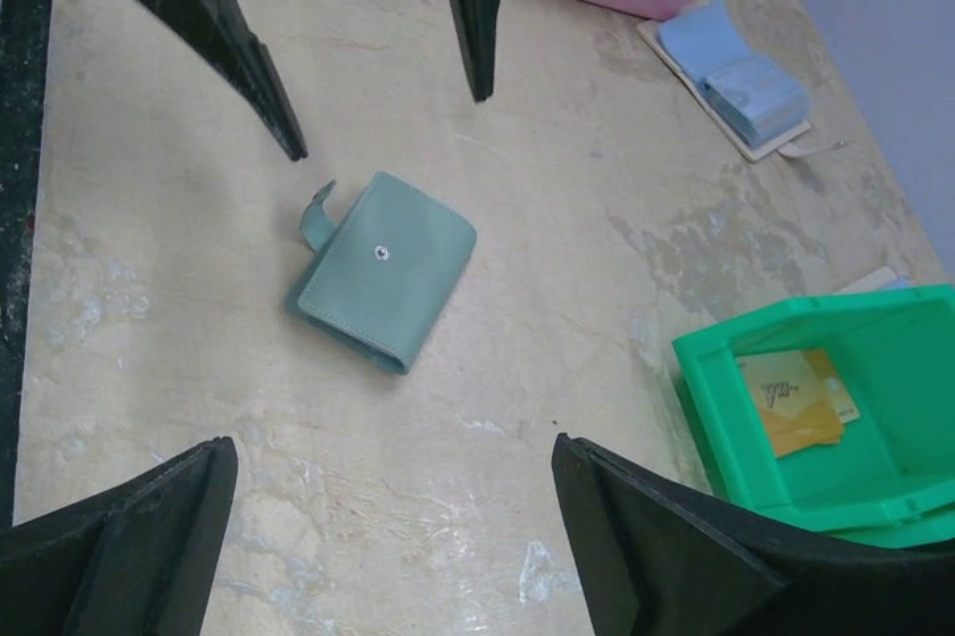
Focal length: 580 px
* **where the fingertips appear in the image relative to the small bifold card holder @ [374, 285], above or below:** below
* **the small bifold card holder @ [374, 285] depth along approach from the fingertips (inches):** 6
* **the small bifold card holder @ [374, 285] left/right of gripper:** left
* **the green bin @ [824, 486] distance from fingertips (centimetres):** 37
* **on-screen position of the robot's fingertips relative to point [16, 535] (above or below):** above
